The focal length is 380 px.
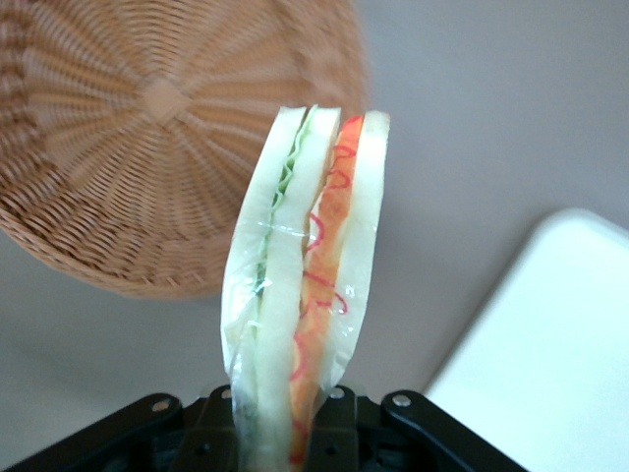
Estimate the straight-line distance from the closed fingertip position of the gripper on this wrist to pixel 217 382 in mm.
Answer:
250

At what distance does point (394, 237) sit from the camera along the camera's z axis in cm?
33.3

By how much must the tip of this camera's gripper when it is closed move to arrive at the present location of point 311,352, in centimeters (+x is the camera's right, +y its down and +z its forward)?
(1.0, -1.7, -4.4)

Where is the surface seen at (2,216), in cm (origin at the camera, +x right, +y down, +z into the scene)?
(-22.7, -1.8, 27.4)

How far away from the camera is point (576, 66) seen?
0.290 m

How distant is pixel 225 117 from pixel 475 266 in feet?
0.811

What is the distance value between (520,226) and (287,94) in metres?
0.225

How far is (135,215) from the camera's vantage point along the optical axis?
0.317m

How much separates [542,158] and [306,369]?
0.289 meters

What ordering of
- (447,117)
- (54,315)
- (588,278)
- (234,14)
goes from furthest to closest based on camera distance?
(54,315), (588,278), (447,117), (234,14)

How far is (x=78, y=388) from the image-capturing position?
38.6 cm

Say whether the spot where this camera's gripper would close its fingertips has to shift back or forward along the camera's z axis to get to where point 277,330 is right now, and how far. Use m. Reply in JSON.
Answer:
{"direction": "back", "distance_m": 0.044}

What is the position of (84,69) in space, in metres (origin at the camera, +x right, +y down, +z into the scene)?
(-0.176, -0.130, 0.286)

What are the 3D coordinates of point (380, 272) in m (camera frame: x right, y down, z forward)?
(0.057, 0.028, 0.343)

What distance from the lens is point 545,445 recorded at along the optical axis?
1.290 ft

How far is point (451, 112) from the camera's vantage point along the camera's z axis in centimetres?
30.1

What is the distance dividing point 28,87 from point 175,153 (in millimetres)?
118

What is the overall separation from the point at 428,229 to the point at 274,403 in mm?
248

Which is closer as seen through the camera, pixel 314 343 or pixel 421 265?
pixel 314 343

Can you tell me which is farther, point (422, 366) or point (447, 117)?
point (422, 366)

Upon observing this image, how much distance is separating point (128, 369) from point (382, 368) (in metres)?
0.253

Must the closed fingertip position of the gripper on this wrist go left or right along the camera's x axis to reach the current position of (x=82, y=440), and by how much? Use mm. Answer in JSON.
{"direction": "left", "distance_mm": 47}

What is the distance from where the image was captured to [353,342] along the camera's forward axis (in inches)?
4.95

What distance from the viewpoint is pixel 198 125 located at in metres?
0.296

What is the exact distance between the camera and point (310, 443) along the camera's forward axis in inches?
3.49

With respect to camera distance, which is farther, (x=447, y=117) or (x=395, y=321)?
(x=395, y=321)

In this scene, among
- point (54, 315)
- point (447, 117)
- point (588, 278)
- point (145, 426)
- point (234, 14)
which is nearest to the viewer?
point (145, 426)
